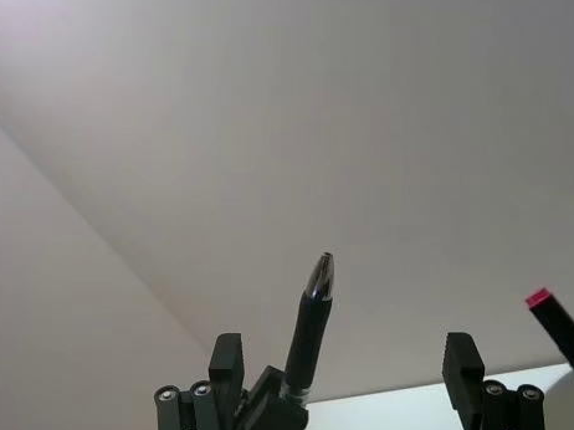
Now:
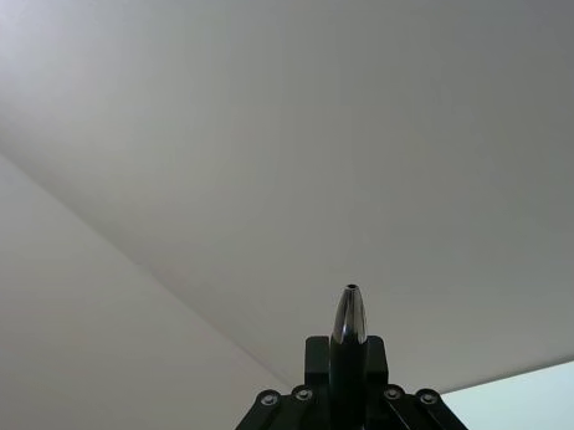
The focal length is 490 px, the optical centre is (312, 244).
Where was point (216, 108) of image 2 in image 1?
[206, 91]
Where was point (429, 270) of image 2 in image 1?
[376, 276]
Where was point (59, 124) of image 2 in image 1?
[38, 75]
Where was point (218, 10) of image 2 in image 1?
[227, 1]
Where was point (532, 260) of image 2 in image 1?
[468, 280]
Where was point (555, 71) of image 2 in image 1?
[515, 118]
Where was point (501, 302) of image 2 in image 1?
[435, 314]
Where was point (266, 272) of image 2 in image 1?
[221, 256]
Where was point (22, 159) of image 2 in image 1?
out of view
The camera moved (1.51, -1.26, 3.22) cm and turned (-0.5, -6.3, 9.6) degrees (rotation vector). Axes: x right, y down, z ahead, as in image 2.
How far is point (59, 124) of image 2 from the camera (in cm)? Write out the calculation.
Match in image 1: (38, 75)
Lens distortion: small
With the camera's turn undone = (38, 75) rotated by (0.5, 6.3, -9.6) degrees = (81, 121)
Disparity in x = 81 - 59 = 22 px
Pixels from centre = 81 - 312 = -231 px
Depth = (focal length · move right - pixels from centre · move ahead) / disparity = (490 · 1.51 - (-231) · 3.22) / 22 = (739.9 - (-743.82)) / 22 = 1483.72 / 22 = 67.4 cm
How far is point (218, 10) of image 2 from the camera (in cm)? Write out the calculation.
Match in image 1: (227, 1)
Lens distortion: small
With the camera's turn undone = (227, 1) rotated by (0.5, 6.3, -9.6) degrees = (242, 13)
Disparity in x = 242 - 218 = 24 px
Pixels from centre = 242 - 312 = -70 px
Depth = (focal length · move right - pixels from centre · move ahead) / disparity = (490 · 1.51 - (-70) · 3.22) / 24 = (739.9 - (-225.4)) / 24 = 965.3 / 24 = 40.2 cm
